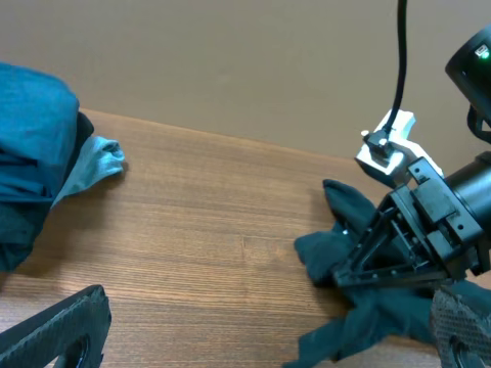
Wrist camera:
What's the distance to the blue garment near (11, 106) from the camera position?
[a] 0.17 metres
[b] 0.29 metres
b
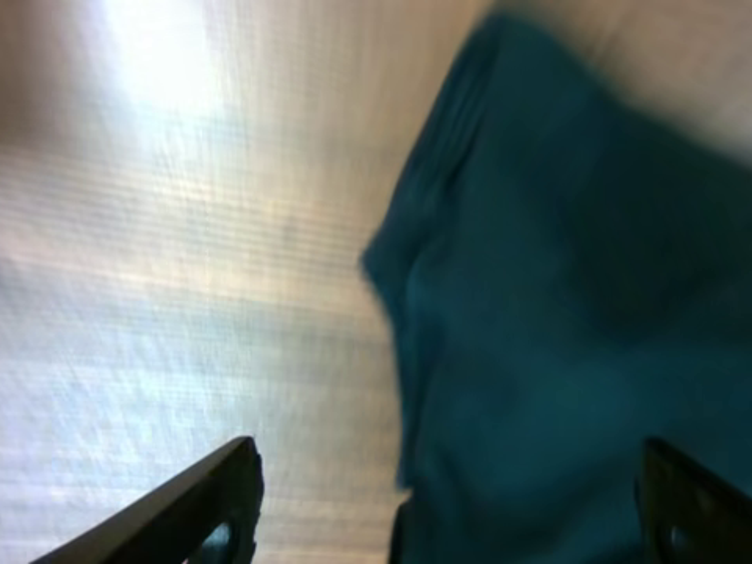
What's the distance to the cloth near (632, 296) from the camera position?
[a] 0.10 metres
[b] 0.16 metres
b
